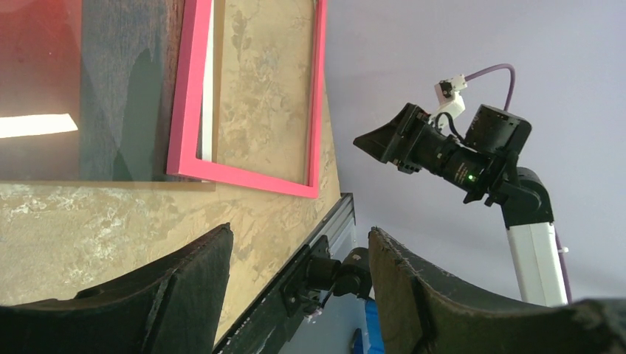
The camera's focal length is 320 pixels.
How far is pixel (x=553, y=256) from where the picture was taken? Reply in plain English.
Measured from the camera, pixel (x=553, y=256) is 42.4 cm away.
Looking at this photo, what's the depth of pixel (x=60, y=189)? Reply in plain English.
From the viewpoint of this photo, pixel (x=60, y=189) is 25.4 cm away.
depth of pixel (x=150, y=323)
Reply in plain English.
Pixel (x=150, y=323) appears at a camera distance of 7.2 cm.
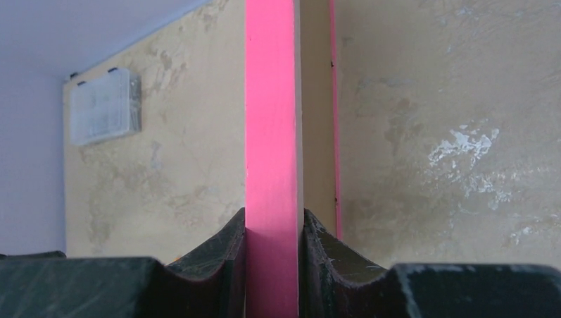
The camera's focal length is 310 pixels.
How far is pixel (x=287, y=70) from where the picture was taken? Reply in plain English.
Measured from the camera, pixel (x=287, y=70) is 10.6 cm away.
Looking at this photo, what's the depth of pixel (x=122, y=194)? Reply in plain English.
From the viewpoint of this photo, pixel (x=122, y=194) is 66.0 cm away.
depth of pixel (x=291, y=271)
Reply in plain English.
Pixel (x=291, y=271) appears at a camera distance of 10.1 cm.
